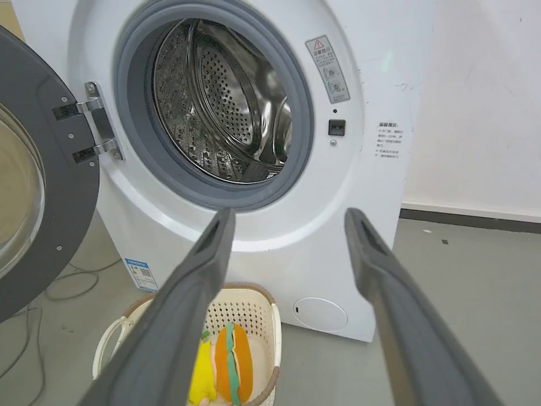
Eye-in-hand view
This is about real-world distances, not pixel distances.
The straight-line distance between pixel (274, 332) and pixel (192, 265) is eighteen inches.
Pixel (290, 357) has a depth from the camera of twenty-three inches.
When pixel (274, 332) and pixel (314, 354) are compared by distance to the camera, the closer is pixel (274, 332).
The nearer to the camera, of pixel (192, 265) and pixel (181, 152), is pixel (192, 265).
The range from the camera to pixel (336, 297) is twenty-one inches.
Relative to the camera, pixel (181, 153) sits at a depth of twenty-three inches.
